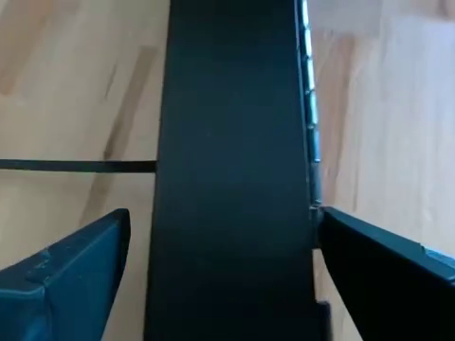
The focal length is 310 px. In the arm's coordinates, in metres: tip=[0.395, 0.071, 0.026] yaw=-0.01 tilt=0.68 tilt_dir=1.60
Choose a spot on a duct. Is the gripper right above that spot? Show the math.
Duct: at (231, 142)
Where the gripper would land: (225, 223)
Gap right in the picture ~ 0.002 m
Gap up in the picture ~ 0.026 m
Picture right, in the arm's axes = (cos(yaw), sin(yaw)) = (cos(-0.01), sin(-0.01)) = (1.000, -0.010)
Picture up, in the arm's axes = (-sin(yaw), cos(yaw)) = (0.010, 1.000)
Move = gap right * picture right + gap up * picture up = 0.002 * (1.000, -0.010) + 0.026 * (0.010, 1.000) = (0.002, 0.026) m
Goal = tip + move = (0.395, 0.071) + (0.002, 0.026) = (0.397, 0.097) m
Distance to move = sqrt(0.002**2 + 0.026**2) = 0.026 m
Lined up (within 0.02 m)? 0.026 >= 0.02, so no
